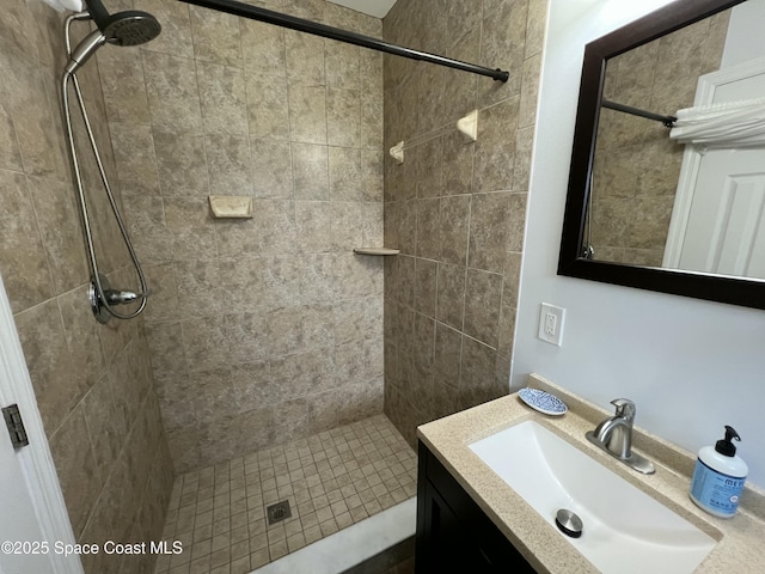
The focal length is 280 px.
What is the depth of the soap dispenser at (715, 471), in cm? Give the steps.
Endpoints: (733, 427), (708, 513)
Real size ≈ 18.0 cm
Apparent size = √((733 − 708)² + (513 − 427)²) = 90 px
Depth = focal length × real size ÷ apparent size = 280 × 18.0 ÷ 90 = 56.0 cm
